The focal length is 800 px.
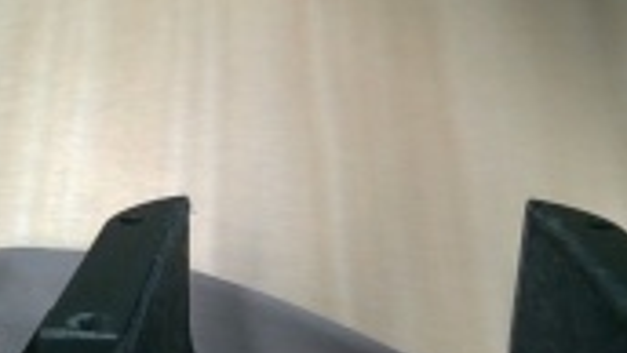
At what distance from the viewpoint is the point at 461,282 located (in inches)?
5.55

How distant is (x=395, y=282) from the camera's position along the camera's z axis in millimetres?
140

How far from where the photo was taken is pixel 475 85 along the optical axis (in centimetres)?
16.2

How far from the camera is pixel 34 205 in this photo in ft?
0.464

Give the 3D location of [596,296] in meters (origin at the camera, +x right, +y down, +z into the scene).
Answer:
(0.028, 0.012, 0.079)

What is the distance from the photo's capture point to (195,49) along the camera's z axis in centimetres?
16.1

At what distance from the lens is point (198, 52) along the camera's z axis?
161mm

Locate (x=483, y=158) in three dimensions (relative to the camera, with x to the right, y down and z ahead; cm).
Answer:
(3.2, -0.3, 15.3)

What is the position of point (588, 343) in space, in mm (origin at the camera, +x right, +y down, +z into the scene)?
(28, 17, 81)

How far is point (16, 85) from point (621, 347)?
0.402ft

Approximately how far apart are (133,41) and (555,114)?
8.6cm

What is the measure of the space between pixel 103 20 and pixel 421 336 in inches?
3.54

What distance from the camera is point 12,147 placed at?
147mm

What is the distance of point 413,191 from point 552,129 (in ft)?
0.104

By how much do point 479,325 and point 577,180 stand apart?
37mm

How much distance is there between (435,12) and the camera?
17.0 centimetres

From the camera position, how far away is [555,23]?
171 millimetres
